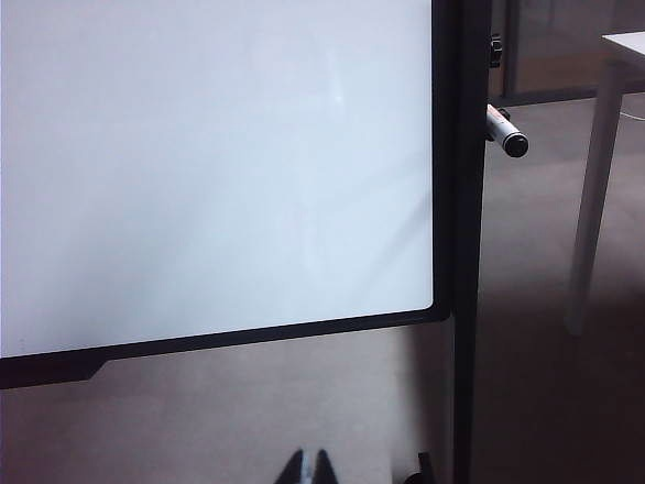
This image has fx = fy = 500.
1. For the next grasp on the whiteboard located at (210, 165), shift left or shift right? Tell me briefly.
Confirmed: left.
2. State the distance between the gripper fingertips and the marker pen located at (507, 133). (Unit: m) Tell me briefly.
0.31 m.
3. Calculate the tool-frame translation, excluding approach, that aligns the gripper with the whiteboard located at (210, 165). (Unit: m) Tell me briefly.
You'd move 0.11 m to the left and 0.05 m down.
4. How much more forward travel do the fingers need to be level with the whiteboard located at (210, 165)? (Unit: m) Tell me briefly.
Close to 0.30 m.
